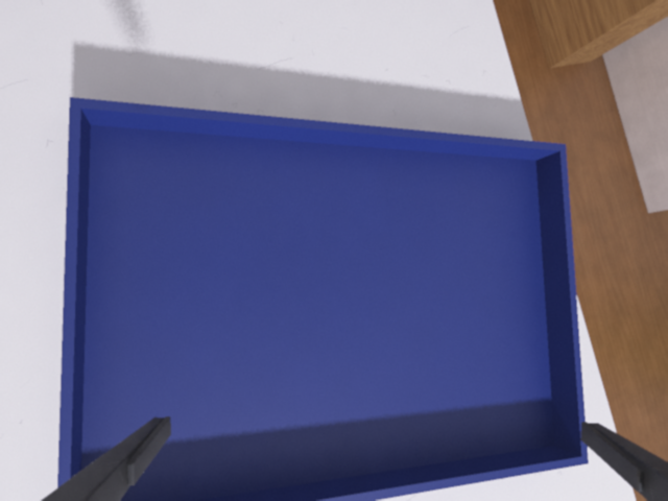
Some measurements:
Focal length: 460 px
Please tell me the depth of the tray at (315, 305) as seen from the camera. around 20.5 cm
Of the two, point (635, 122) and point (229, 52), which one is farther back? point (635, 122)
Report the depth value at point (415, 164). around 22.8 cm
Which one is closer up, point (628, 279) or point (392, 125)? point (392, 125)
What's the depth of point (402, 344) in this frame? around 21.6 cm
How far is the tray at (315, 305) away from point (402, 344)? around 4.7 cm
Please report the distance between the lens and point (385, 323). around 21.5 cm
